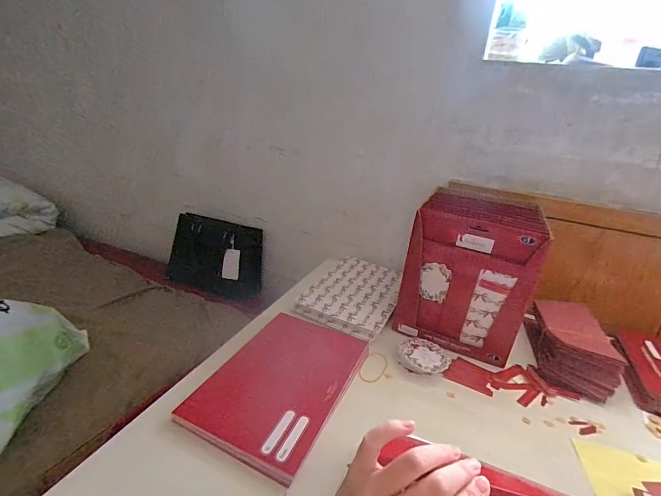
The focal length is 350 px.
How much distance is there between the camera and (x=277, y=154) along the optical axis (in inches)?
37.96

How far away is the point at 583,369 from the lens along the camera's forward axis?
55.6 centimetres

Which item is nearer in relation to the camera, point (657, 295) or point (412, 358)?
point (412, 358)

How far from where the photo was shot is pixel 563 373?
57.1 cm

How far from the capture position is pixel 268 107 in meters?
0.903

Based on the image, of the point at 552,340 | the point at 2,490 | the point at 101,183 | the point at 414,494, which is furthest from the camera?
the point at 101,183

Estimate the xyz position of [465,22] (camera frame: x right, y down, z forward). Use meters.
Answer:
(0.270, -0.451, 0.703)

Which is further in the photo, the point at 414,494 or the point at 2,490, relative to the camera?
the point at 2,490

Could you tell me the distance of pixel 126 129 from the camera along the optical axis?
3.336ft

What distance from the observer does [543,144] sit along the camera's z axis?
0.712 meters

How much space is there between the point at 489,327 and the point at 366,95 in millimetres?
578

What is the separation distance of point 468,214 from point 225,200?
0.718 m

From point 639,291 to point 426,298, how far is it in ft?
1.507

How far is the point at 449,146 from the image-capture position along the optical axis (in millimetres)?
791

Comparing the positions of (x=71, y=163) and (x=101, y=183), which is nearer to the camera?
(x=71, y=163)

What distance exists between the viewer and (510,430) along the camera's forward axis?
48.6cm

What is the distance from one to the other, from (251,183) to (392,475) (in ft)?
2.889

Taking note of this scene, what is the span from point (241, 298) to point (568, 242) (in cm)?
86.1

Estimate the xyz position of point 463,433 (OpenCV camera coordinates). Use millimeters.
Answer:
(184, 256, 483)

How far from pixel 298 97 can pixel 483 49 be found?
0.424 meters

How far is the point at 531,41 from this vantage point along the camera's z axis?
1.000 m

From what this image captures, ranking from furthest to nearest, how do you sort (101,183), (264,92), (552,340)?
1. (101,183)
2. (264,92)
3. (552,340)

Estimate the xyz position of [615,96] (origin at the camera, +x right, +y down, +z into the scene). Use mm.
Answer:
(530, -283, 653)
